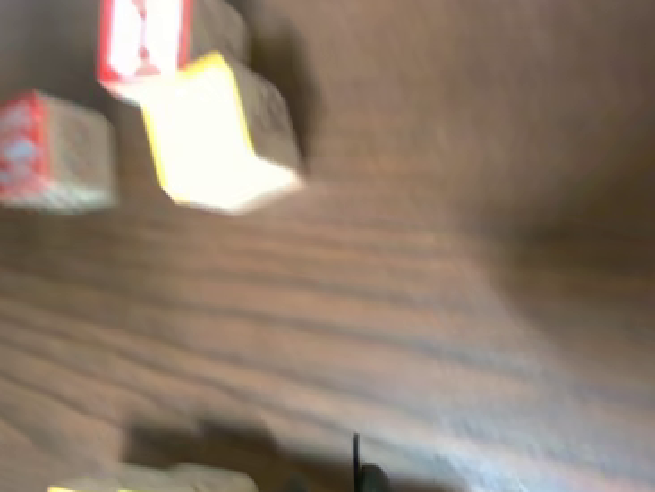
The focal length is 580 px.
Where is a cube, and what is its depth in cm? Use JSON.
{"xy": [45, 136], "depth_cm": 18.6}
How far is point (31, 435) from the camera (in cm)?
23.5
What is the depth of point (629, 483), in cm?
13.8
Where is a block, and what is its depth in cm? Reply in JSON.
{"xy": [221, 135], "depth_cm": 15.4}
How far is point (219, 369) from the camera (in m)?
0.193
